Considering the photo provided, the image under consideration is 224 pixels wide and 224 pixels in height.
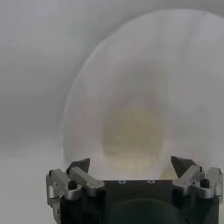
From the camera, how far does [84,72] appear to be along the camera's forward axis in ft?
0.769

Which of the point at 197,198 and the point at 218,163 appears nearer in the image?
the point at 197,198

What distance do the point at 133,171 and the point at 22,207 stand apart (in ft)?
0.479

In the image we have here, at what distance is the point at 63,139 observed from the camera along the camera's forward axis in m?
0.236

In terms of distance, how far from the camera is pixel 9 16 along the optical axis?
0.781 feet

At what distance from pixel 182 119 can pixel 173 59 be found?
81 mm

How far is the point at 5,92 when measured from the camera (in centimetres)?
24.1

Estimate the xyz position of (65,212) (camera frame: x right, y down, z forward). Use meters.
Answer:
(-0.030, 0.067, 0.133)

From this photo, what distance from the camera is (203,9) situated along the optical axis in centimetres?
27.2

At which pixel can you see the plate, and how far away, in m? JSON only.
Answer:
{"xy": [109, 91], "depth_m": 0.250}

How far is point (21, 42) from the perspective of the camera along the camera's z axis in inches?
9.49

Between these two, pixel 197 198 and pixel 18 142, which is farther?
pixel 18 142

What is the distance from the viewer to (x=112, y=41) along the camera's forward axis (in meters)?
0.232

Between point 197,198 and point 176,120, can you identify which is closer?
point 197,198

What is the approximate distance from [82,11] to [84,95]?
0.104 m

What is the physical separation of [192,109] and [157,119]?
53 millimetres

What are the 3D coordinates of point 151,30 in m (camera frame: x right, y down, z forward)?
(0.048, -0.097, 0.238)

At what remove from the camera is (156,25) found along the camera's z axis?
0.776 feet
